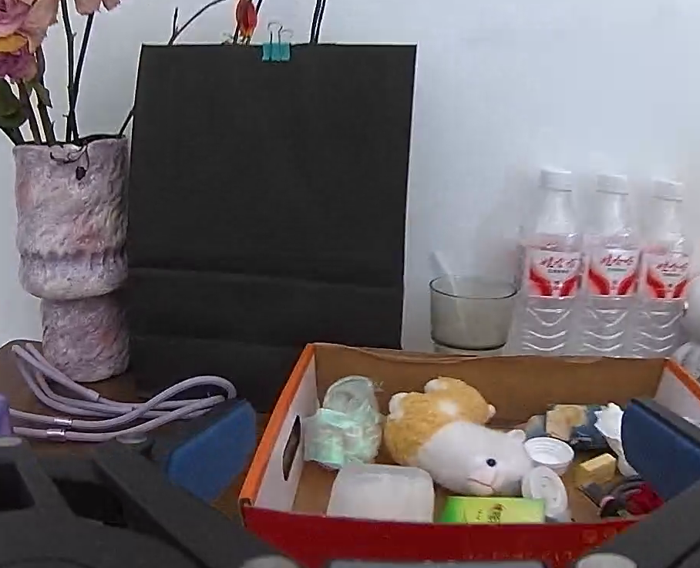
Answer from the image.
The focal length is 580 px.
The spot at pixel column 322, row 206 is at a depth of 470 mm.
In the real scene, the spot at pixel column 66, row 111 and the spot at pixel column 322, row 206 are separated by 332 mm, point to point.
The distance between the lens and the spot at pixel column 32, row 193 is 477 mm.
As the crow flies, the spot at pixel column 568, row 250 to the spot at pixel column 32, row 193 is 511 mm.
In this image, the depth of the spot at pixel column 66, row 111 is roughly 562 mm.
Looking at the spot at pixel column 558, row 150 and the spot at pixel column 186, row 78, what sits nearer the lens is the spot at pixel column 186, row 78.
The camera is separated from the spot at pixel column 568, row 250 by 519 mm.
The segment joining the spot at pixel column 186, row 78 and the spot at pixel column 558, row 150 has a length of 365 mm.
